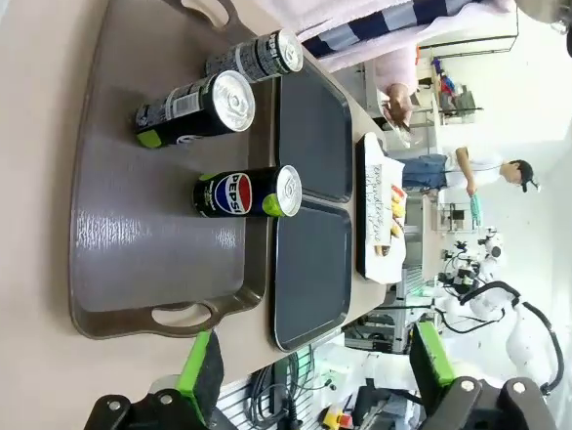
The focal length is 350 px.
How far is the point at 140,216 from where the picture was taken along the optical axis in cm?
33.4

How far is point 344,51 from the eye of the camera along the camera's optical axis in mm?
746

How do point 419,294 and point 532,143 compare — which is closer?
point 419,294

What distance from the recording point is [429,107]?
3573 millimetres

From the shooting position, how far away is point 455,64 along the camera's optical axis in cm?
361.6

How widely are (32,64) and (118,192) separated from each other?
14.8 cm

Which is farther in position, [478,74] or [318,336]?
[478,74]

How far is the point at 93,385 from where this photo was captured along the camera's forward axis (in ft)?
0.894

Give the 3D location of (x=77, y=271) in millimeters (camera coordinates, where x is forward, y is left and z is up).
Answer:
(271, 183, -48)

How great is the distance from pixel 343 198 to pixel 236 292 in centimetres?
41.5

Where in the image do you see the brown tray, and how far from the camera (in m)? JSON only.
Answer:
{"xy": [154, 267], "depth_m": 0.348}

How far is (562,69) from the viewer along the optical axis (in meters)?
2.811

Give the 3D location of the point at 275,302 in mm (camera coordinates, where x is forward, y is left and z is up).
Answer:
(546, 16, -138)

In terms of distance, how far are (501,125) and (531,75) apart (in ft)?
2.362

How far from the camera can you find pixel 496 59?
3.297m

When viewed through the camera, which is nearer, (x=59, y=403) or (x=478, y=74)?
(x=59, y=403)

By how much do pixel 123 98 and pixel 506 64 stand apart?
4277mm

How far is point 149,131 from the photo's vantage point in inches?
12.29
